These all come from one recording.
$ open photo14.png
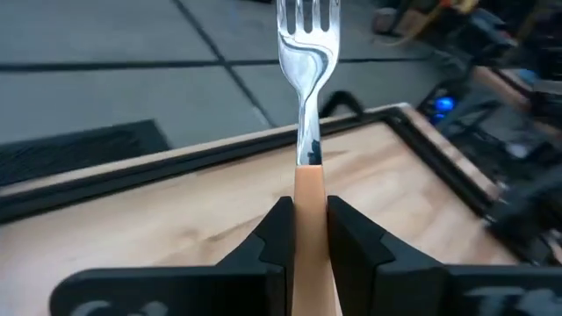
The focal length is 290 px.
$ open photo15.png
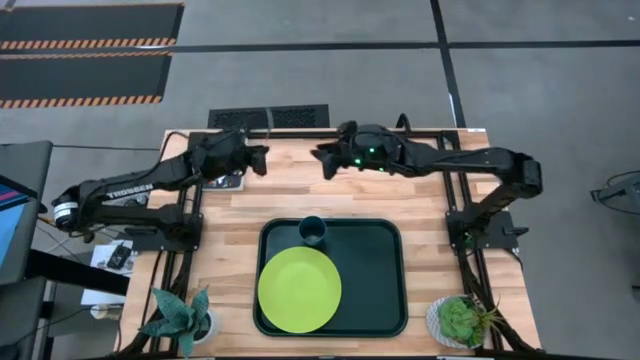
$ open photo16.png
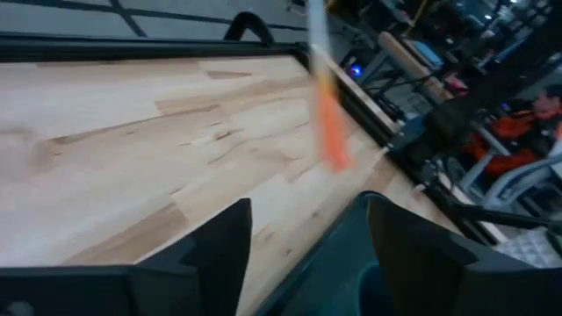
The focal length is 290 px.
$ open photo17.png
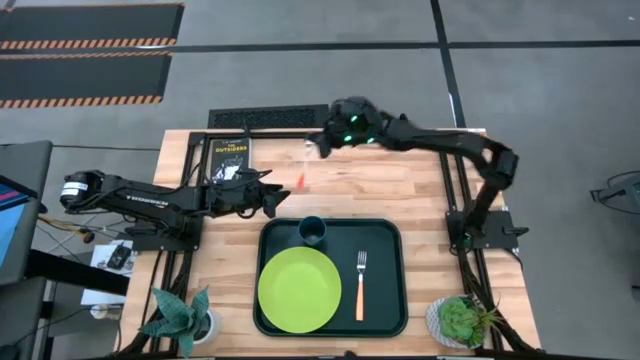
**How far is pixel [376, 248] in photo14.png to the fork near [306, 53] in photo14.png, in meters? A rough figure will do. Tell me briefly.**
roughly 0.09 m

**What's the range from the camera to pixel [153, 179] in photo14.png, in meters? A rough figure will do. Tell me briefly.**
Close to 0.35 m.

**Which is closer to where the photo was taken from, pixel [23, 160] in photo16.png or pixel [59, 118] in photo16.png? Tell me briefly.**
Pixel [23, 160] in photo16.png.

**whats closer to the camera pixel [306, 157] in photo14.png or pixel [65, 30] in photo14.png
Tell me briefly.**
It's pixel [306, 157] in photo14.png.

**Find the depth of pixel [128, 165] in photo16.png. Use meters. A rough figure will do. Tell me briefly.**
That's 0.27 m.

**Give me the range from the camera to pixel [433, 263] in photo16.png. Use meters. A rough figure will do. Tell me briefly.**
0.07 m, roughly.

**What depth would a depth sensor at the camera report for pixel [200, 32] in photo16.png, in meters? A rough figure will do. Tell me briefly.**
The depth is 2.18 m.

